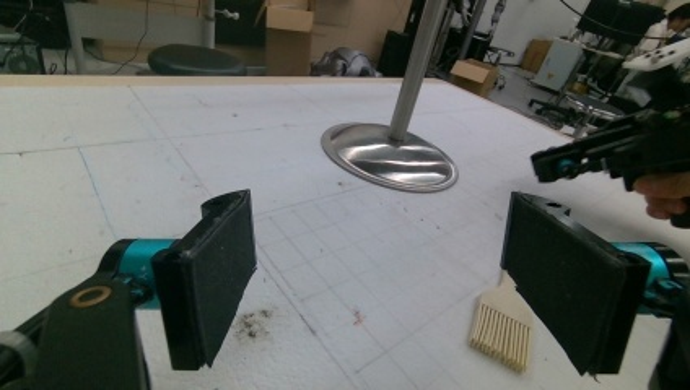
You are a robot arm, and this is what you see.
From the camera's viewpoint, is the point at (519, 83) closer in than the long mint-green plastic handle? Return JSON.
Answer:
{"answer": null}
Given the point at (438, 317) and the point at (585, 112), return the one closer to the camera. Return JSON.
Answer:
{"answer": "point at (438, 317)"}
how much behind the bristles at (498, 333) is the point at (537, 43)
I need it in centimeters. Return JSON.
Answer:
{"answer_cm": 404.9}
